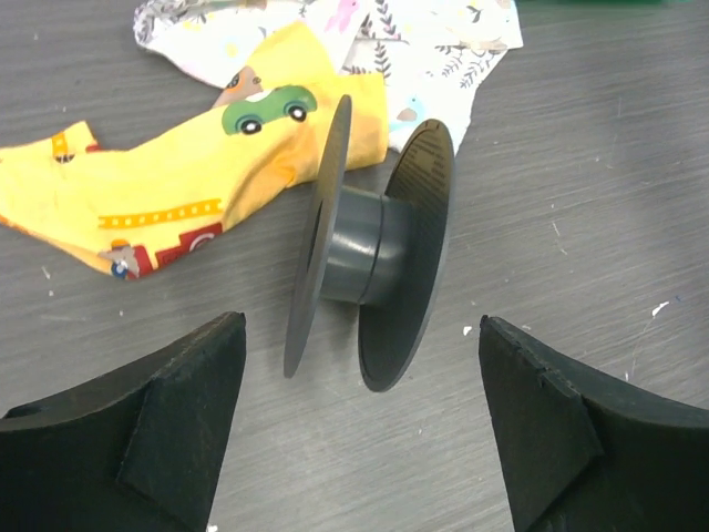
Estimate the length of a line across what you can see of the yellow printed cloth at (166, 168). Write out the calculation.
True size ≈ 32.9 cm
Endpoints: (9, 225), (385, 89)
Size in the image = √((385 − 9)² + (225 − 89)²) = 400 px
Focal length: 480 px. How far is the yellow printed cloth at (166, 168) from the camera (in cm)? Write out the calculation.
Depth = focal length × true size ÷ size in the image = 480 × 32.9 ÷ 400 = 39.5 cm
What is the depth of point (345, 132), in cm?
27.2
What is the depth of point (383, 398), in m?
0.434
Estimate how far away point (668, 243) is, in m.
0.544
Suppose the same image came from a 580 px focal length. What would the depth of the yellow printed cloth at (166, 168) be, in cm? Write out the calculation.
Depth = focal length × true size ÷ size in the image = 580 × 32.9 ÷ 400 = 47.7 cm
